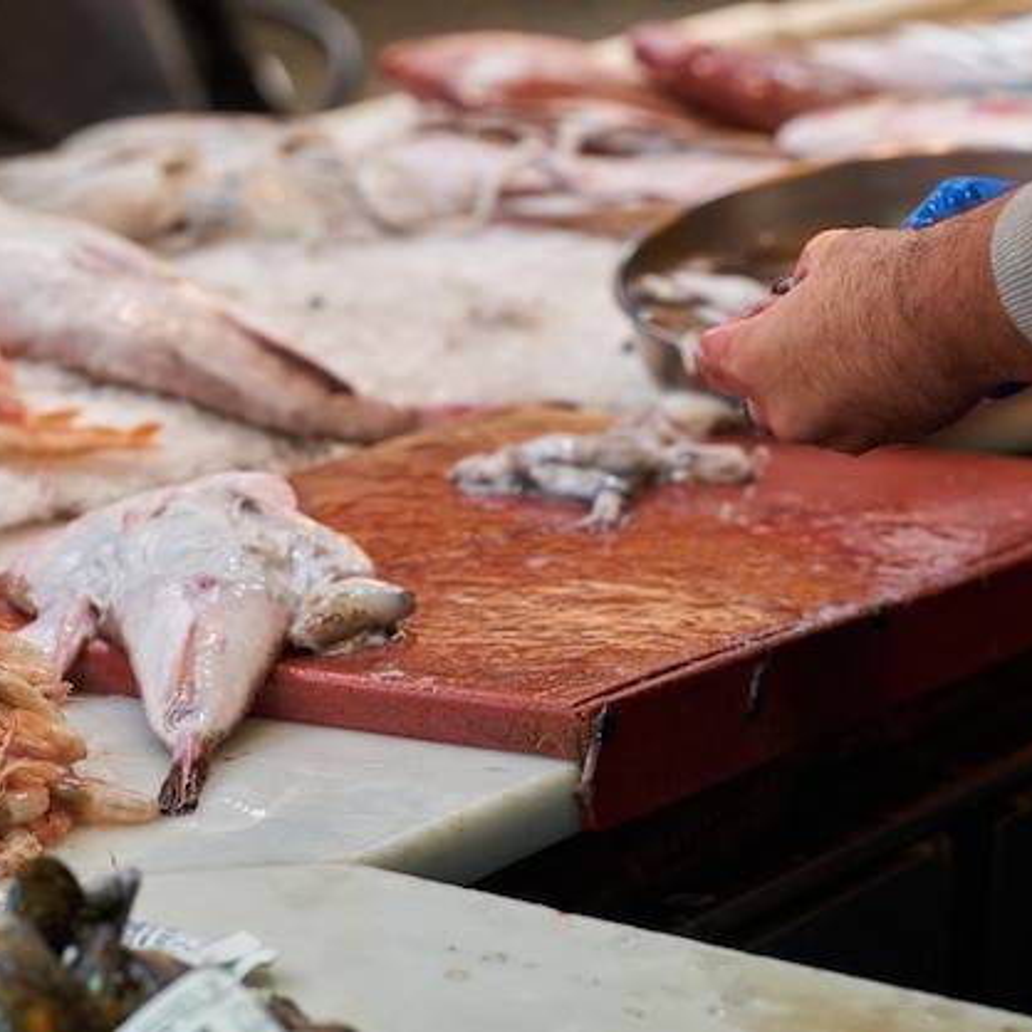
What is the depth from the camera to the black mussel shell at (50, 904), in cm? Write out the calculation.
Opposite edges: (13, 877), (75, 937)
Actual span across the view ≈ 3.1 cm
Apparent span = sqrt((75 - 13)^2 + (937 - 877)^2) = 86 px
Focal length ≈ 6840 px
Distance = focal length * actual span / apparent span = 6840 * 3.1 / 86 = 246.6 cm
